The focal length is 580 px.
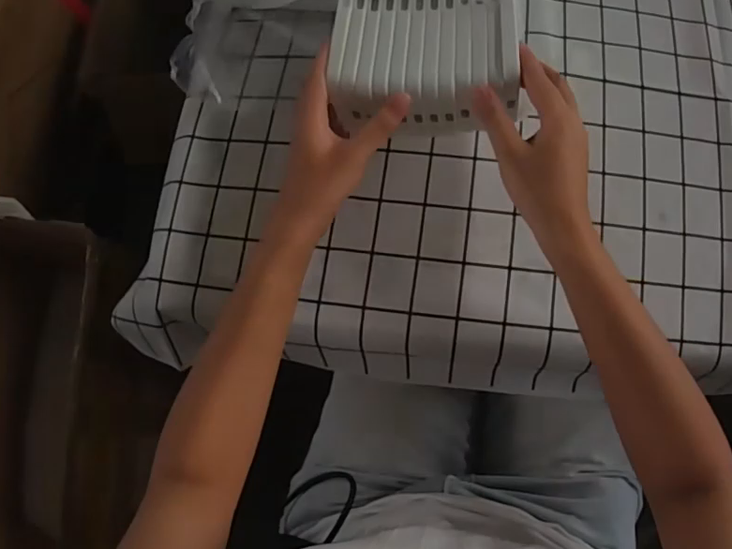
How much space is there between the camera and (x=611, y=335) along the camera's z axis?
0.349m

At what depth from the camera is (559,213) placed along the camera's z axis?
35.3 centimetres

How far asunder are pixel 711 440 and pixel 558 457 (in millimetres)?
185

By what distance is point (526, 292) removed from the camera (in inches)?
18.08

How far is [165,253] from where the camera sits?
20.29 inches

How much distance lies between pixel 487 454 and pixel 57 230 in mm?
592

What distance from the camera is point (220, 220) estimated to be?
0.517 metres

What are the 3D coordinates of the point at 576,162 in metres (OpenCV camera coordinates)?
(0.138, -0.074, 0.357)

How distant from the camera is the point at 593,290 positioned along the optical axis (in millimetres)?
350

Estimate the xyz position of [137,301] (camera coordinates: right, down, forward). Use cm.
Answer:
(-21.9, 2.6, 52.2)

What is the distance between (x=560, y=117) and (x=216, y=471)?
13.22 inches

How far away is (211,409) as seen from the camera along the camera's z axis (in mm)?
389

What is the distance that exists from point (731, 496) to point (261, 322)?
1.166 ft

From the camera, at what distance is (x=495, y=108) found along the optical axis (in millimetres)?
375

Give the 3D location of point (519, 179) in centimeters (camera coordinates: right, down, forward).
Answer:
(9.9, -6.1, 35.9)

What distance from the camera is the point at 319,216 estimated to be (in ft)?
1.338
